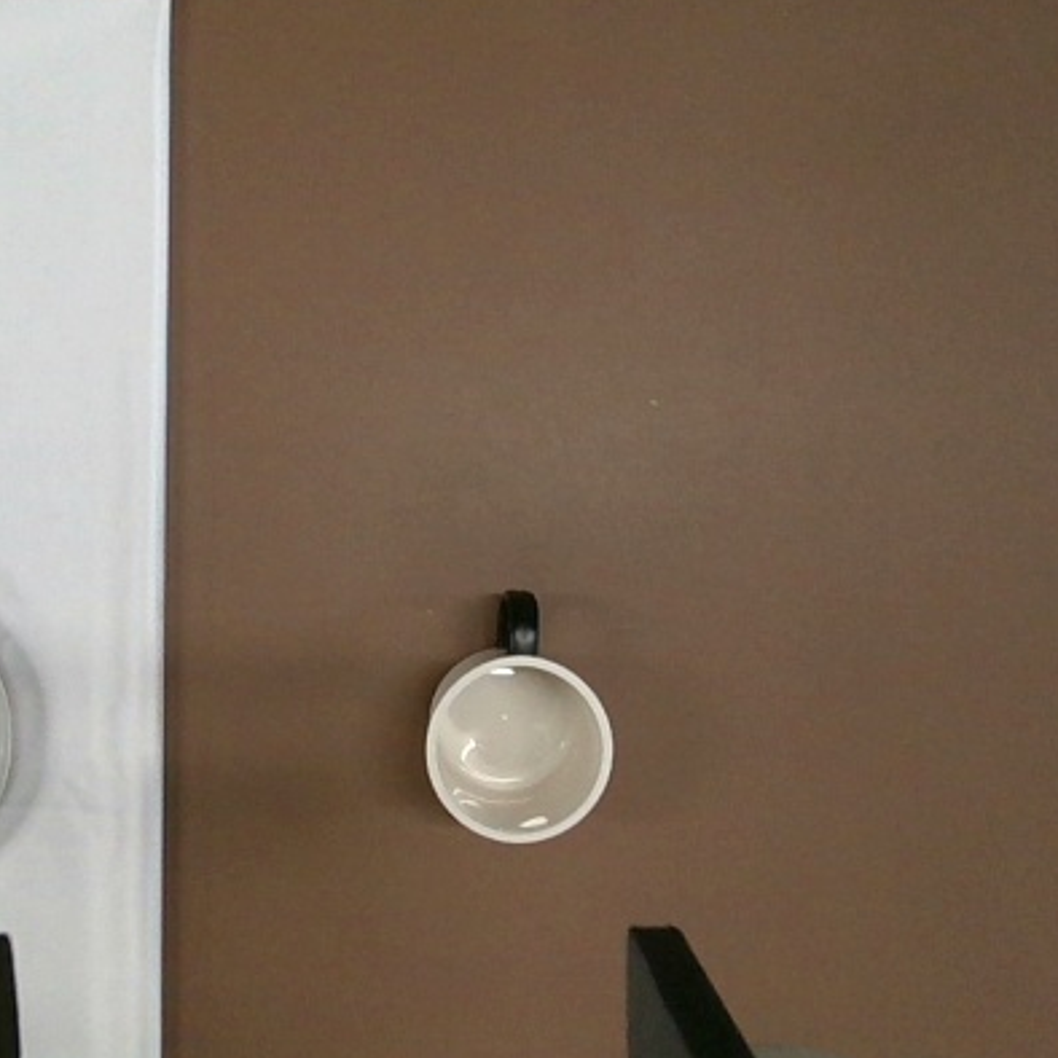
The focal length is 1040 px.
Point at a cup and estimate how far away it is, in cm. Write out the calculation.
Position in the image: (519, 734)
Endpoints: (463, 660), (569, 829)
Apparent size = √((569 − 463)² + (829 − 660)²) = 199 px
Physical size ≈ 10.6 cm
Depth = focal length × physical size ÷ apparent size = 1040 × 10.6 ÷ 199 = 55.4 cm
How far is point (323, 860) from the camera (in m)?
0.619
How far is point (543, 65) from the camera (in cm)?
59.3
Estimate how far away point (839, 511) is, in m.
0.600
